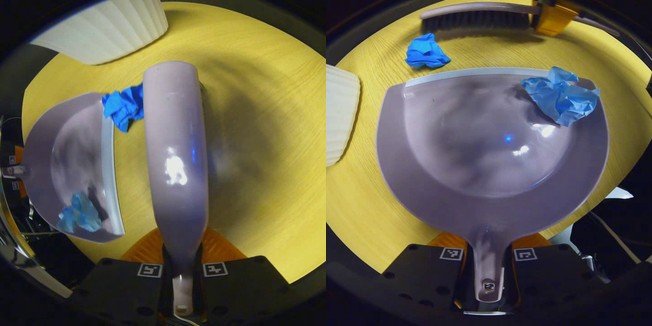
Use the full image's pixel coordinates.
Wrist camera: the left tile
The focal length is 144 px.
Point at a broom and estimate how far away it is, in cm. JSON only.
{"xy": [176, 149], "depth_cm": 7.3}
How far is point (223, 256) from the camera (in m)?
0.07
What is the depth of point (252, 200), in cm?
13.2
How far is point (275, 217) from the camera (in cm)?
13.0
